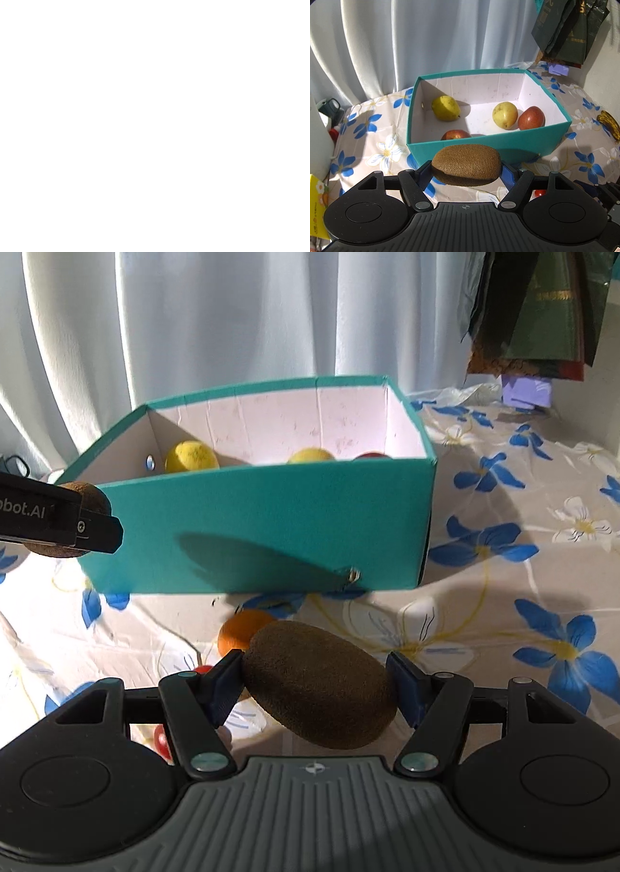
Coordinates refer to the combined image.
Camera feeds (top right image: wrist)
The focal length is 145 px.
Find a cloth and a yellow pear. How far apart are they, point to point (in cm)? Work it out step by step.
Cloth: at (374, 136), depth ≈ 33.5 cm
Yellow pear: at (446, 108), depth ≈ 33.3 cm
Difference across the image ≈ 21.0 cm
Depth difference = 33.5 - 33.3 = 0.2 cm
Total distance = √(difference across the image² + depth difference²) = √(21.0² + 0.2²) = 21.0 cm
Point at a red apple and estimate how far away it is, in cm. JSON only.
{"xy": [531, 118], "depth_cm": 29.4}
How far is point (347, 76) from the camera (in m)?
0.356
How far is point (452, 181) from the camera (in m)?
0.122
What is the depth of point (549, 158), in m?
0.286
